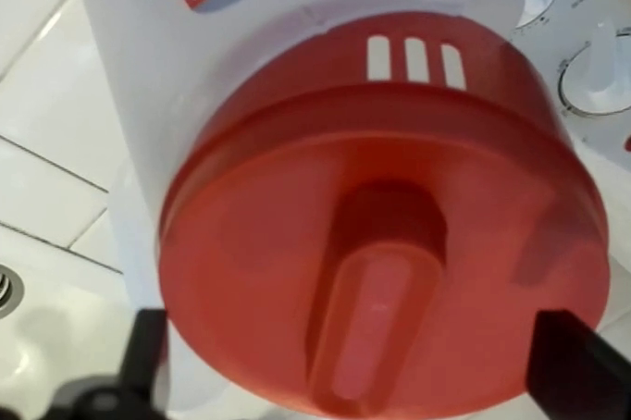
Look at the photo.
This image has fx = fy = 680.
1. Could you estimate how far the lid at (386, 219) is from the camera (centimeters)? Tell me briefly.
16 centimeters or so.
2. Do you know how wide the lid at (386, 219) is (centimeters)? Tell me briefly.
Probably around 11 centimeters.
